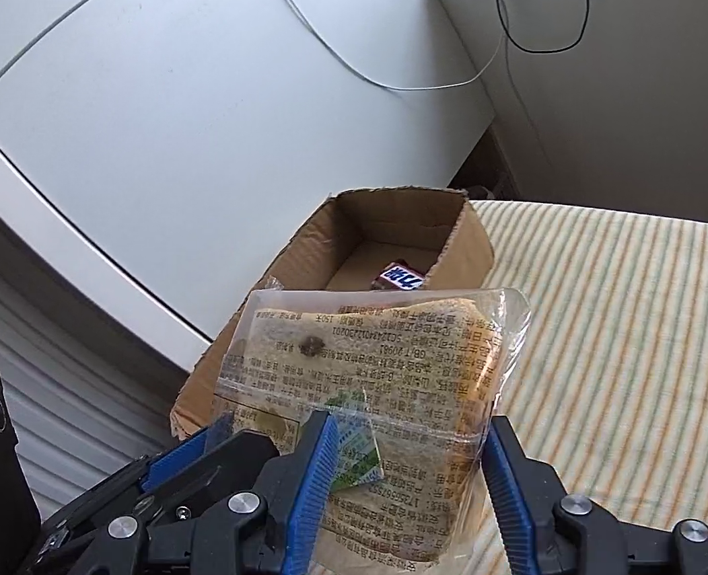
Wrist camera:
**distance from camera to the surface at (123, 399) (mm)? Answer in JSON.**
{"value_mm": 479}

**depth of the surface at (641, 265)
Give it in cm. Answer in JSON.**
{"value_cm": 22.9}

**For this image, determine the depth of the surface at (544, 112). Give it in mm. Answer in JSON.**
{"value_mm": 619}

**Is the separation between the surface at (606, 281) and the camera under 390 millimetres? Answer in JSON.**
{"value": true}

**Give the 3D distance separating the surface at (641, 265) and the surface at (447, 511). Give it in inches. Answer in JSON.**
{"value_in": 8.8}

